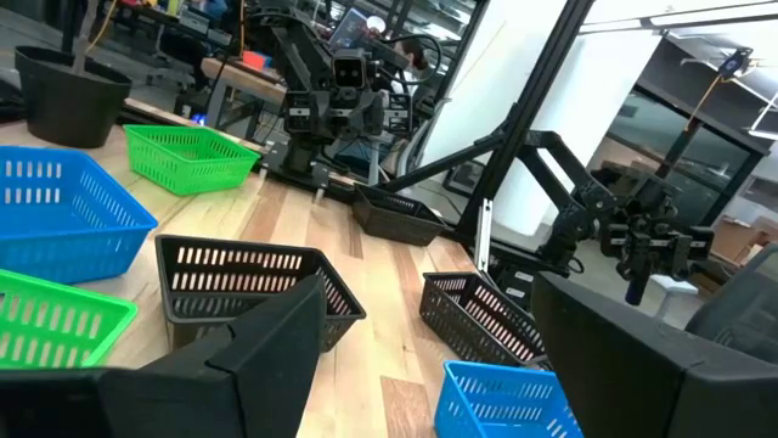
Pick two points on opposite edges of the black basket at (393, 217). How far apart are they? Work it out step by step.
Real size: about 17.2 cm
Opposite edges: (352, 206), (443, 229)
Apparent size = sqrt((443 - 352)^2 + (229 - 206)^2) = 94 px
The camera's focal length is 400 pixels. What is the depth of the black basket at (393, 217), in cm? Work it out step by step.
Distance from the camera = focal length * real size / apparent size = 400 * 17.2 / 94 = 73.2 cm
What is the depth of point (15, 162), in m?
0.355
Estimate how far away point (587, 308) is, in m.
0.080
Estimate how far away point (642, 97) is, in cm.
495.6
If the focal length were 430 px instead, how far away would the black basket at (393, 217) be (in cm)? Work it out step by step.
Distance from the camera = focal length * real size / apparent size = 430 * 17.2 / 94 = 78.7 cm
